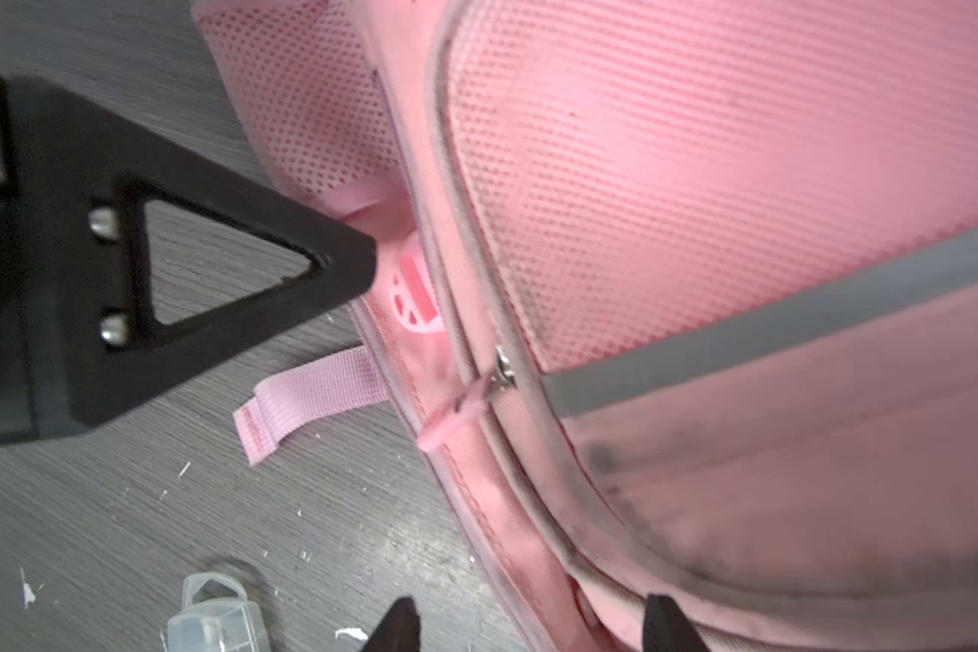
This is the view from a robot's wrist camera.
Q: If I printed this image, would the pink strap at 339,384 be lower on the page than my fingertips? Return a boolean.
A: False
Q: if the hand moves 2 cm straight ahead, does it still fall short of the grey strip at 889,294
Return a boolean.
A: True
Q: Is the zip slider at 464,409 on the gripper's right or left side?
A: left
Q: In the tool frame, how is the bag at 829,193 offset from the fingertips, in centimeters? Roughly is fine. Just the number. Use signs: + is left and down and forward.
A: [-6, -7, 4]
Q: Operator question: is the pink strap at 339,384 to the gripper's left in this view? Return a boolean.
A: True
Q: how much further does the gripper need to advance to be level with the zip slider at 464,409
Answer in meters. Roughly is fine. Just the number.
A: 0.05
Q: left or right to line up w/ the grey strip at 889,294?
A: right
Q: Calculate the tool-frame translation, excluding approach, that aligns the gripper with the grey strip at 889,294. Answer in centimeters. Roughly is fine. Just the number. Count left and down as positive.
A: [-7, -5]
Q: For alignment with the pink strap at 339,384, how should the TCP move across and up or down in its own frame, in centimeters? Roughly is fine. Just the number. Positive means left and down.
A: [8, 3]
